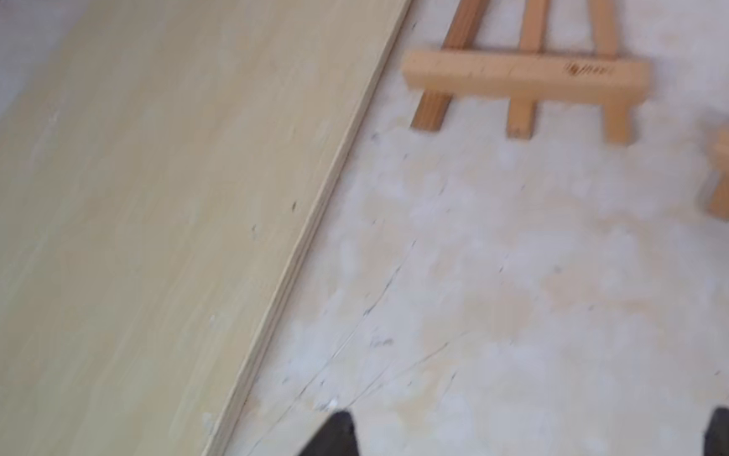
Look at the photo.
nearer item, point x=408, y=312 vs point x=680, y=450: point x=680, y=450
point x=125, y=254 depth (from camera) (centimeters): 48.6
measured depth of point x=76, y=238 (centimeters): 50.5
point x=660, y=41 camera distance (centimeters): 42.4
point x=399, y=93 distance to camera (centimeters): 48.7
